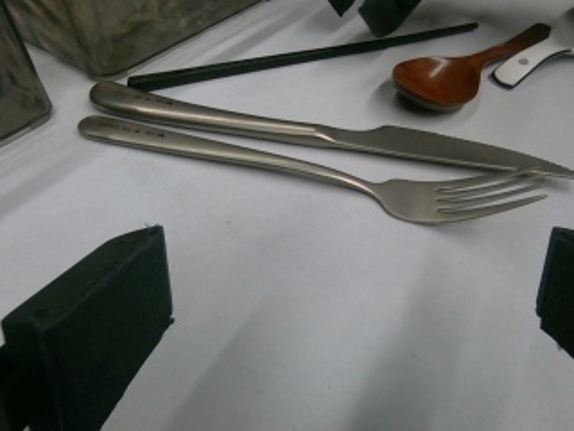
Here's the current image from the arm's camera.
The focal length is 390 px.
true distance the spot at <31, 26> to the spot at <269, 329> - 7 inches
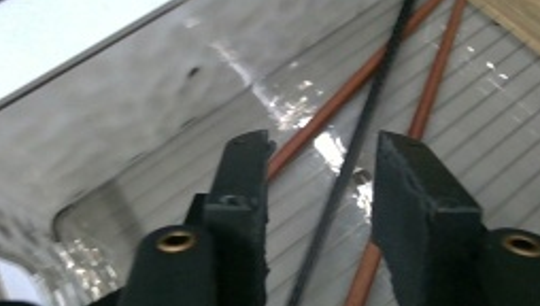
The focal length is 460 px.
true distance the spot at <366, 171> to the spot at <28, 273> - 6 inches
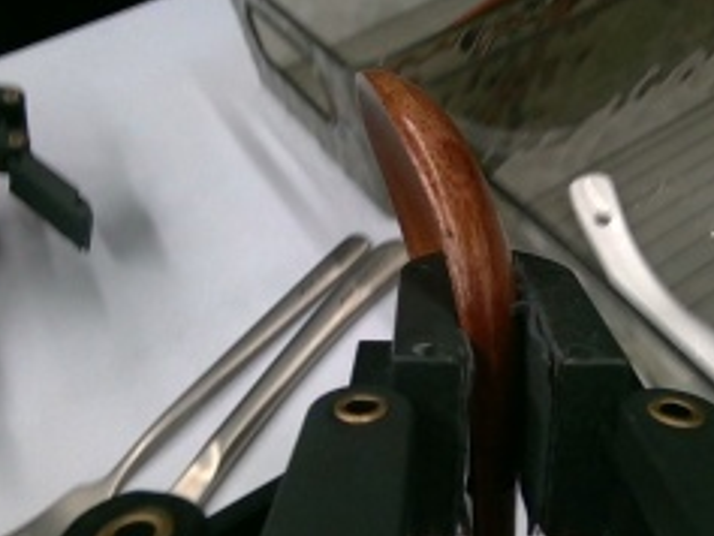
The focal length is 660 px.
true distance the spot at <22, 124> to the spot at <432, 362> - 10 inches
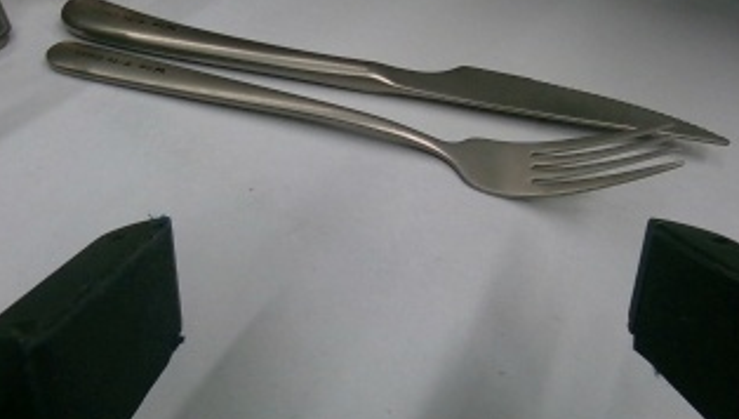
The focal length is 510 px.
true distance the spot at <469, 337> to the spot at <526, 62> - 5 inches
